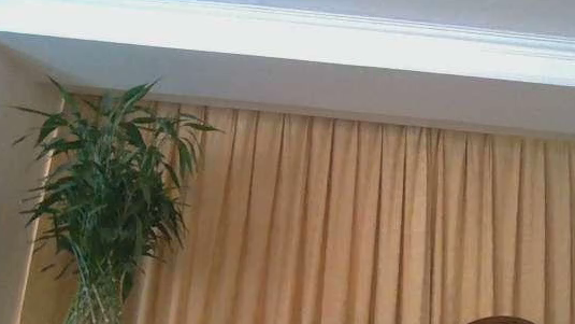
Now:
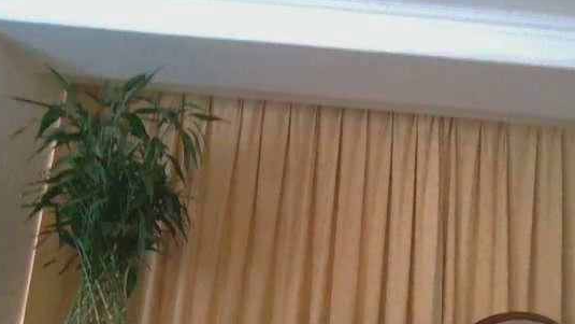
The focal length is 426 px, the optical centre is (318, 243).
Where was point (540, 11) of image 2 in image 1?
[520, 30]
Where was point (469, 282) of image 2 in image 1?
[456, 288]
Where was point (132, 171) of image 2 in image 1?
[130, 179]
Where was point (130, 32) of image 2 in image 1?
[129, 45]
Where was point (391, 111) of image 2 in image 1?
[381, 122]
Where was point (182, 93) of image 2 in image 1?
[178, 103]
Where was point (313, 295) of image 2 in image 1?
[304, 300]
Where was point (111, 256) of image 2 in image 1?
[108, 261]
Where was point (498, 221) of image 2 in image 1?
[483, 229]
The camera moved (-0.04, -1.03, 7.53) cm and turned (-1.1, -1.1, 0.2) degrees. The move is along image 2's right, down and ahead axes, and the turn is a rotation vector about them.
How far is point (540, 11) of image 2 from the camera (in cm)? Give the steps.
In image 1: (520, 30)
Lens distortion: small
With the camera's turn undone = (520, 30) rotated by (1.1, 1.1, -0.2) degrees = (531, 17)
Parallax in x = 531 - 540 = -9 px, too small to triangulate
Depth ≈ 200.1 cm
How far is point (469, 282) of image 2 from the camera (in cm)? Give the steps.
In image 1: (456, 288)
Lens distortion: small
With the camera's turn undone = (456, 288) rotated by (1.1, 1.1, -0.2) degrees = (465, 280)
Parallax in x = 465 - 469 = -4 px, too small to triangulate
Depth ≈ 272.4 cm
